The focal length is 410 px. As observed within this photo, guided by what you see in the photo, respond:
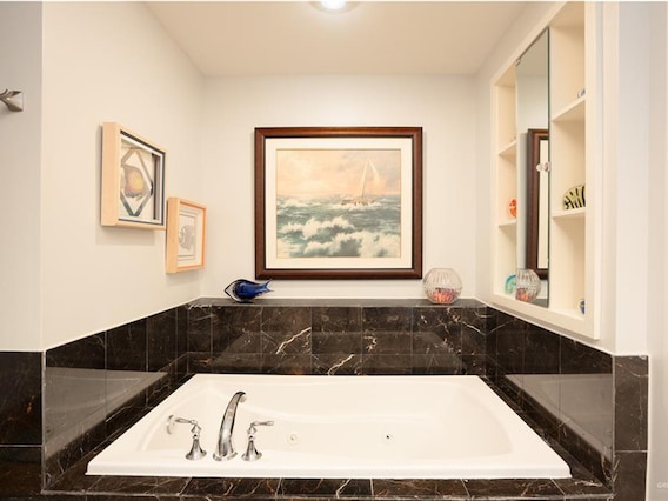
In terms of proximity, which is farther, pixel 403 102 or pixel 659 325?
pixel 403 102

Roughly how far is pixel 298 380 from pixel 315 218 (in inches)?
37.3

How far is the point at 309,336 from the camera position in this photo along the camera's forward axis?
231 centimetres

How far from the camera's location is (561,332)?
1498mm

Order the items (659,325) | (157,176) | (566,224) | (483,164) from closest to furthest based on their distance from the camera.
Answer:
(659,325), (566,224), (157,176), (483,164)

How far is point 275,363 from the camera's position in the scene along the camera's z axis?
2333 millimetres

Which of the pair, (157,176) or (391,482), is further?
(157,176)

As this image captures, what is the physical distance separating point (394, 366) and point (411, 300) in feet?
1.35

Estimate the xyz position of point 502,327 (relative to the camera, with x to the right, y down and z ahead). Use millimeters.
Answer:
(852, 388, 2055)

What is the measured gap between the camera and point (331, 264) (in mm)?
2524

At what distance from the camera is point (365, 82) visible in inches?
99.5

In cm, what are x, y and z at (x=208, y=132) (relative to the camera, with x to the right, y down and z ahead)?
(-78, -74, 260)

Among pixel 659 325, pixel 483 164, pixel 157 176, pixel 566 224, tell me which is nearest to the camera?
pixel 659 325

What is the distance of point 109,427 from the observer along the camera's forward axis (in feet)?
5.26

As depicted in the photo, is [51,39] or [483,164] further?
[483,164]

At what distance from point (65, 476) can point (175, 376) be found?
2.87 feet

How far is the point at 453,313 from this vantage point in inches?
89.3

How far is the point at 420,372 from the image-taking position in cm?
229

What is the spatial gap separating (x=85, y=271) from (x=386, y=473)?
4.02ft

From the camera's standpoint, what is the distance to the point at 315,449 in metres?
2.13

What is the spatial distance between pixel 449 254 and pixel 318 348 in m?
0.98

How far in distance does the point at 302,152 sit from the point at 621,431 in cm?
203

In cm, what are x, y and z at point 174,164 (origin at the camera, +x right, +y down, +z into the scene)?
(-84, -46, 221)
